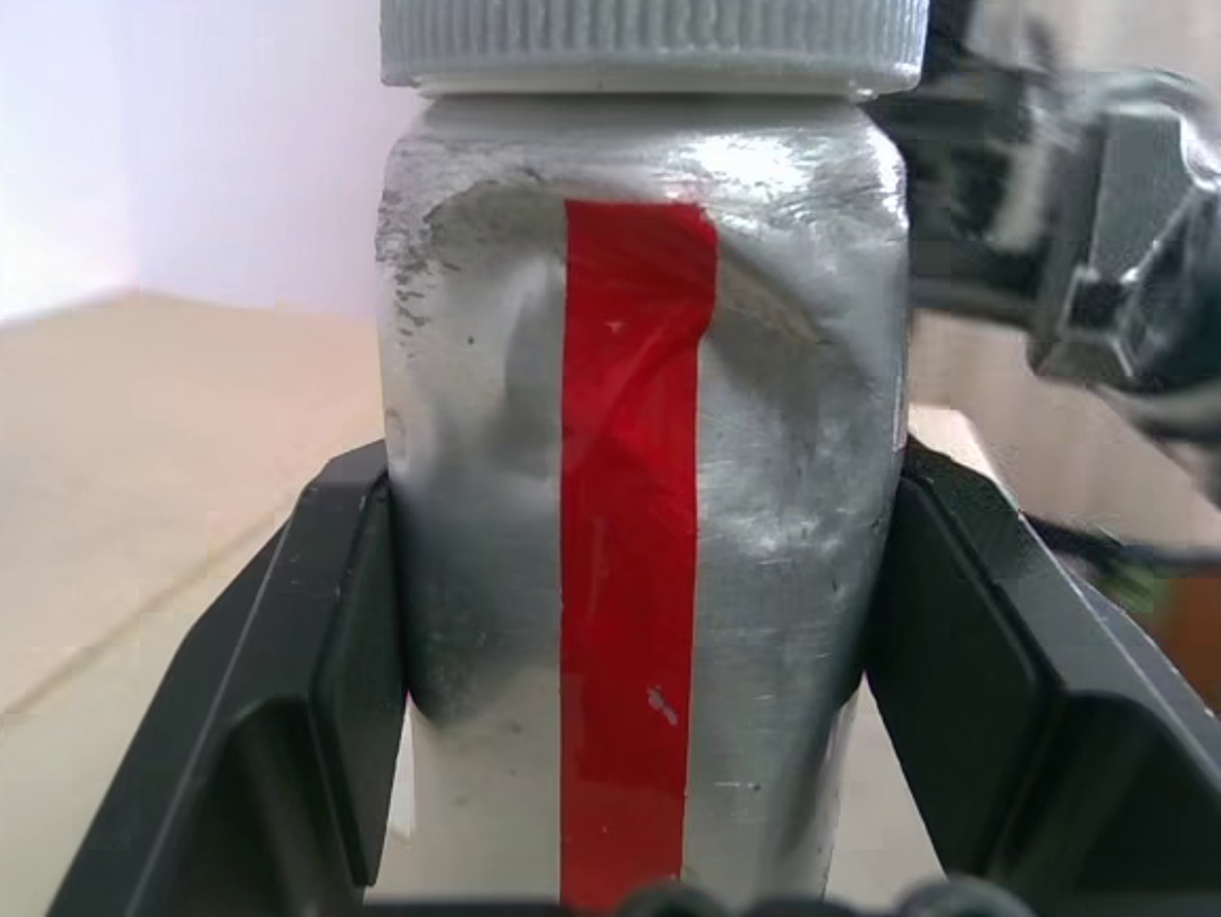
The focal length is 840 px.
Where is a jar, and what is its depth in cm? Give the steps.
Location: (630, 535)
Opposite edges: (385, 413), (902, 426)
Size in the image = sqrt((902 - 385)**2 + (426 - 413)**2) = 517 px
Actual size ~ 4.6 cm
Distance from the camera = focal length * actual size / size in the image = 840 * 4.6 / 517 = 7.5 cm
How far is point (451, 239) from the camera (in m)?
0.07
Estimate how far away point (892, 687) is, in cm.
7.9
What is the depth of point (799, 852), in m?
0.08
